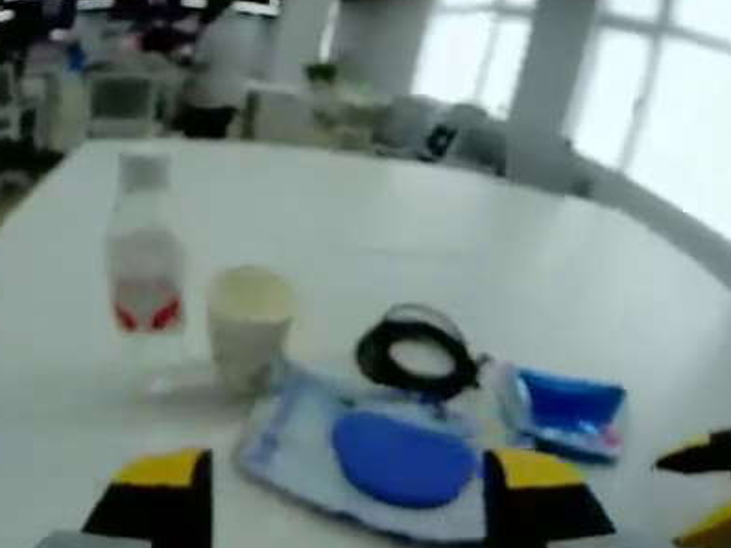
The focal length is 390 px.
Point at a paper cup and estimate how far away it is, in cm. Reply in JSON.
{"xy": [248, 299], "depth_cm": 27.1}
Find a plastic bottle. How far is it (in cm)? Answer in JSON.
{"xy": [146, 259], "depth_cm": 21.0}
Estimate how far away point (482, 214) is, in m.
0.853
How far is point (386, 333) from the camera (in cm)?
37.5
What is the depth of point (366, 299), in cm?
44.0
